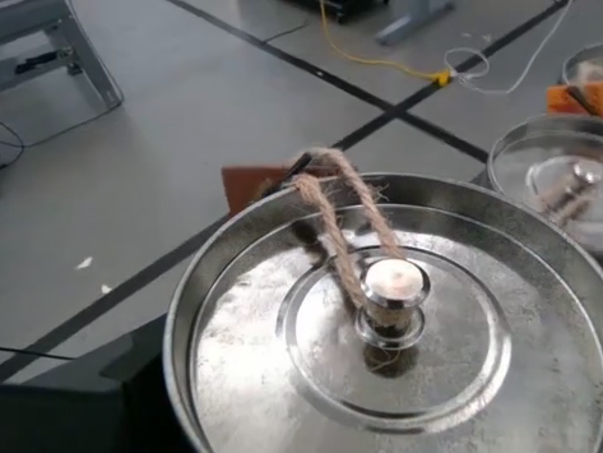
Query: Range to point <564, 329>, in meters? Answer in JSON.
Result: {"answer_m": 0.081}
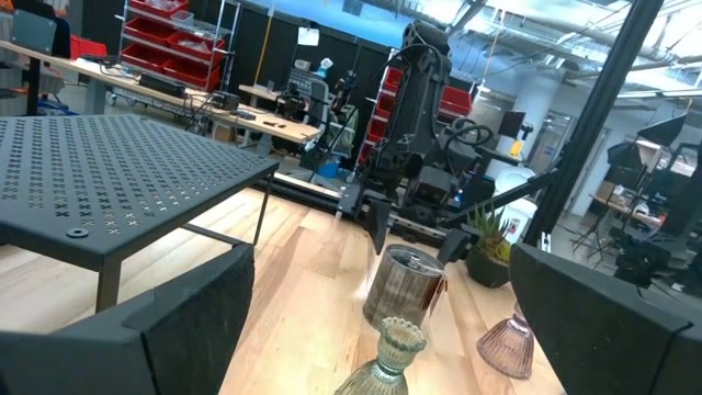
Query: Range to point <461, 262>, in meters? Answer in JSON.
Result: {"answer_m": 0.729}
